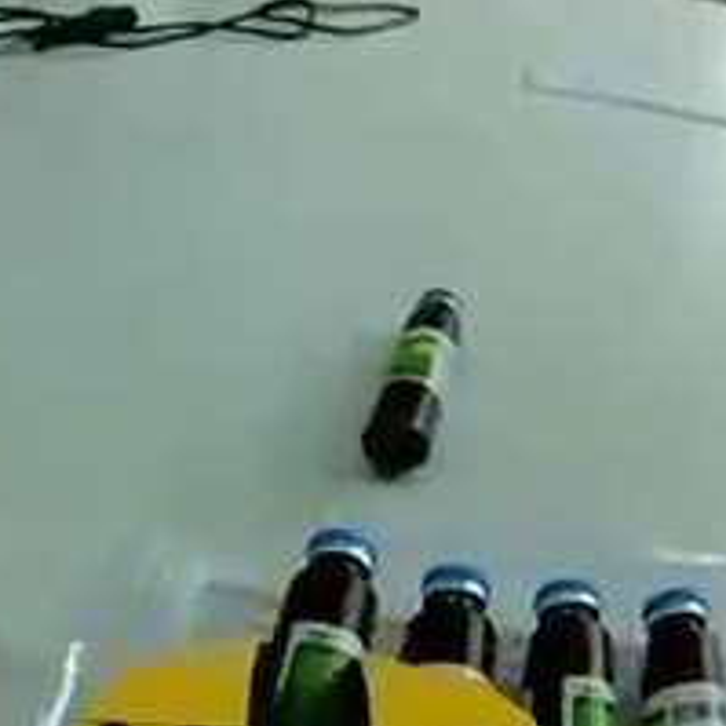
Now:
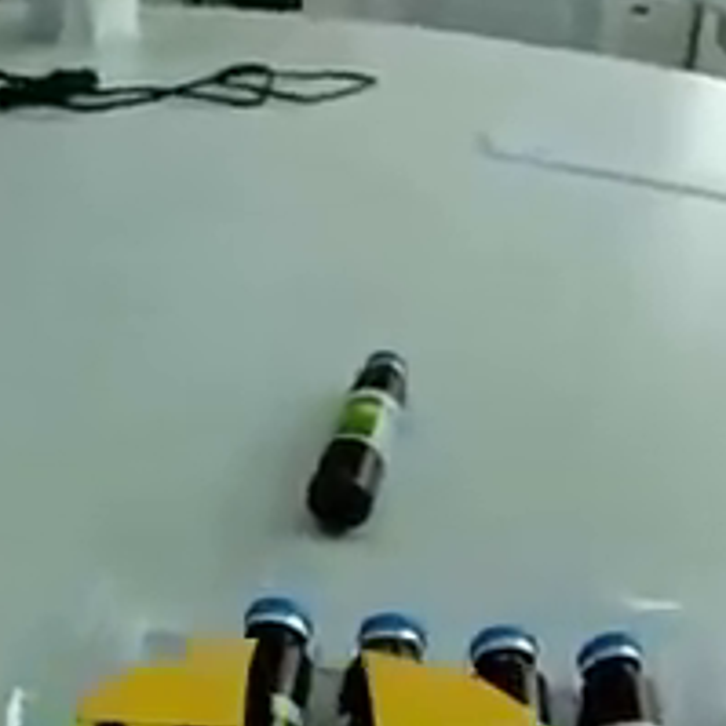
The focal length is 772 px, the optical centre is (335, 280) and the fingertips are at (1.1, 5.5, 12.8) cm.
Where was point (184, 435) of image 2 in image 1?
[234, 377]
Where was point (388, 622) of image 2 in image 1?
[451, 573]
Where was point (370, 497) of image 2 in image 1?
[426, 440]
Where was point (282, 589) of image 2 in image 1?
[345, 525]
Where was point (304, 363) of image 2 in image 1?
[354, 299]
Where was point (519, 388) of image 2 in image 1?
[573, 327]
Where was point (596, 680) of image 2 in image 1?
[660, 637]
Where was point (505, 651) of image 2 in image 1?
[569, 605]
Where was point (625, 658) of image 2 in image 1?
[690, 614]
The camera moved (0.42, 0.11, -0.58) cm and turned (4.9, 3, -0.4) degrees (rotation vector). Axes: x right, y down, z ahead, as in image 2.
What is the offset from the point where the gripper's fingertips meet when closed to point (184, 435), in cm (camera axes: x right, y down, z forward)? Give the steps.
Same point in image 1: (234, 377)
Lens distortion: too large to triangulate
Estimated depth ≈ 23.2 cm
Right of the camera ≈ -4.7 cm
Down from the camera ≈ 4.8 cm
From the fingertips = (right, down, depth) − fingertips = (-4.7, 4.8, 23.2) − (1.1, 5.5, 12.8) = (-5.8, -0.7, 10.4) cm
If I closed now, would that point be between the fingertips? no
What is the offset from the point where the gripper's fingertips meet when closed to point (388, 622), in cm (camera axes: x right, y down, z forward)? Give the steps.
Same point in image 1: (451, 573)
Lens distortion: too large to triangulate
Estimated depth ≈ 14.8 cm
Right of the camera ≈ 1.1 cm
Down from the camera ≈ 7.1 cm
From the fingertips = (right, down, depth) − fingertips = (1.1, 7.1, 14.8) − (1.1, 5.5, 12.8) = (0.0, 1.6, 2.0) cm
If I closed now, would that point be between the fingertips? no
